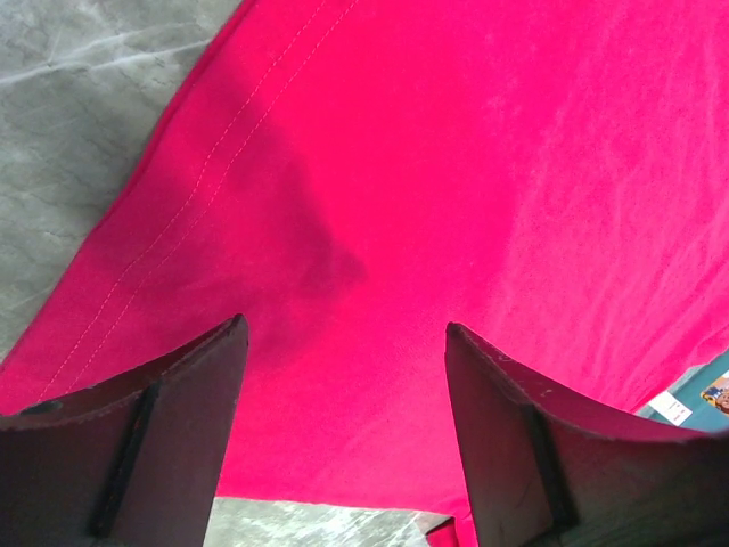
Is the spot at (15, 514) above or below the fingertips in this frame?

Below

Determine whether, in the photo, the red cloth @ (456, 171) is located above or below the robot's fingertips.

Above

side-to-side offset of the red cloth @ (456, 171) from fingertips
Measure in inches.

Right 1.8 in

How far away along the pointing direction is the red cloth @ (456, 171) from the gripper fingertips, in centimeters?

7.5 cm

